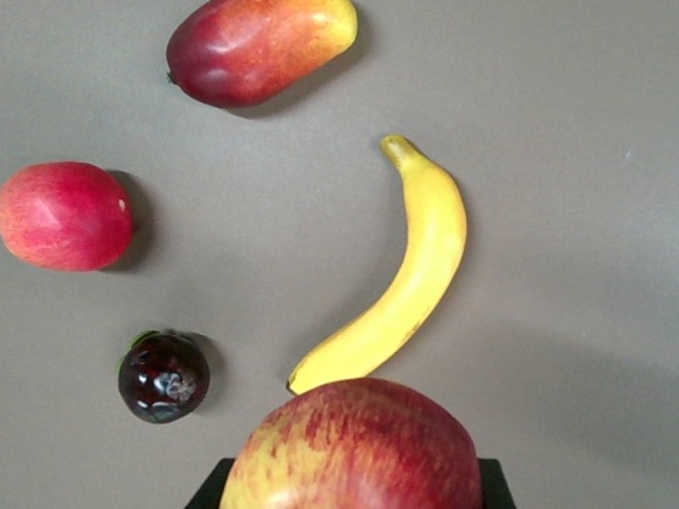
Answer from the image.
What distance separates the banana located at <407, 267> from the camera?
Around 35.7 cm.
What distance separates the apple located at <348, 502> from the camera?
Around 12.2 cm.
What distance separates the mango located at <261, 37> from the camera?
Around 32.3 cm.
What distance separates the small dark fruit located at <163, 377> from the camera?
Around 37.0 cm.
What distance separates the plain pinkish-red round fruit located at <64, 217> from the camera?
Around 34.3 cm.
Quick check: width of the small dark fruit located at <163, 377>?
Around 6.1 cm.
